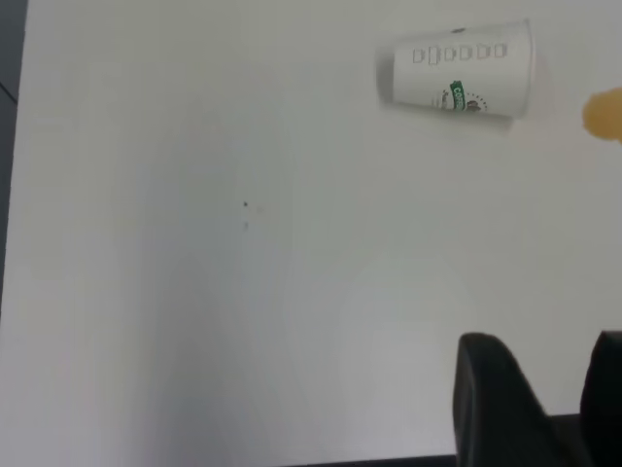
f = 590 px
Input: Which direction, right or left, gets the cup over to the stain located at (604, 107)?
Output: right
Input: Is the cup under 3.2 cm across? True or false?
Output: false
